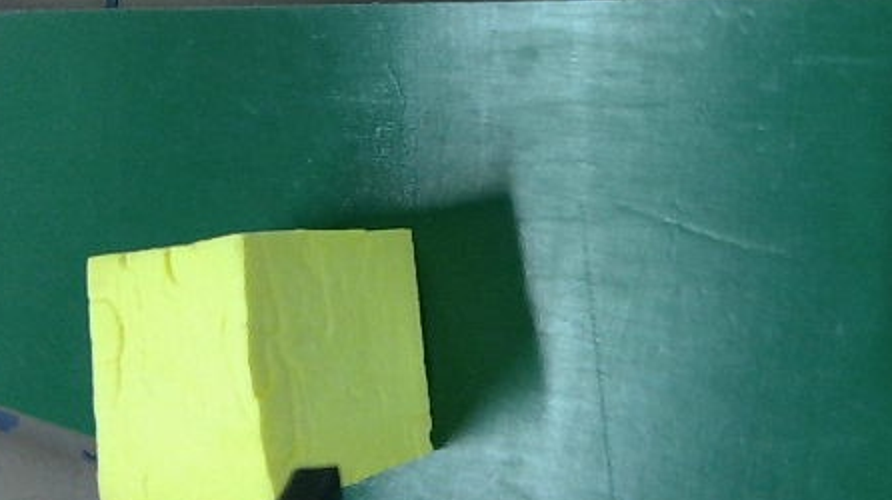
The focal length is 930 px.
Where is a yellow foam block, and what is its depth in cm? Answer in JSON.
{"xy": [257, 357], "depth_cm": 21.3}
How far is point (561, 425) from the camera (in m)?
0.24
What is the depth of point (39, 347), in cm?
34.3
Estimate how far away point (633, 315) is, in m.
0.23
